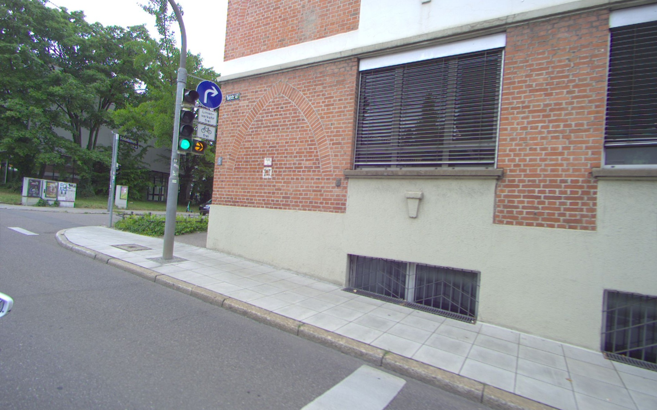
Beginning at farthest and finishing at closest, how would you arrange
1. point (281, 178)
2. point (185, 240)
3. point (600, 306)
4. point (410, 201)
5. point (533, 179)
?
point (185, 240), point (281, 178), point (410, 201), point (533, 179), point (600, 306)

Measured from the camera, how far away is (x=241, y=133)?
26.8 ft

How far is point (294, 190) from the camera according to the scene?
23.9ft

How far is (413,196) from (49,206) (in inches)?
877

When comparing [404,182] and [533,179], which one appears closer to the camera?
[533,179]

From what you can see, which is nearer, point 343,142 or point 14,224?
point 343,142

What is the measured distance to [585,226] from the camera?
468cm

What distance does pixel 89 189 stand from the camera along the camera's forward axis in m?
29.3

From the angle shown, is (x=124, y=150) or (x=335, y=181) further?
(x=124, y=150)

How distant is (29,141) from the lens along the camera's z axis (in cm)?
2378

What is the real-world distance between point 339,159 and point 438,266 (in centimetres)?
272

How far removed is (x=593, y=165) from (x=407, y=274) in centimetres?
347

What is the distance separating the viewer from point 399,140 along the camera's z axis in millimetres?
6355

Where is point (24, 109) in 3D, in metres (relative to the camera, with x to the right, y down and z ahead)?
(-19.26, -6.35, 21.31)

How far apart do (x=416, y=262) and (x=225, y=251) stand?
469 cm

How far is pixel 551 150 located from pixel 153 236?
32.4ft

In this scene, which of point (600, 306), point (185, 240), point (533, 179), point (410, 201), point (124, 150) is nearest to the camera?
point (600, 306)

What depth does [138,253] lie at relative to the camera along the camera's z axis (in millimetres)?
7380

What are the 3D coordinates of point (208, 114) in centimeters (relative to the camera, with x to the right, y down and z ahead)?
(-268, -212, 747)

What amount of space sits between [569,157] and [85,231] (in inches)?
459

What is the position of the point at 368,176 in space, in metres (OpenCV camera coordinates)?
(0.72, -0.68, 6.30)

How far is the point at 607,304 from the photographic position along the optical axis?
469cm

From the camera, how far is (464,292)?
5.57m
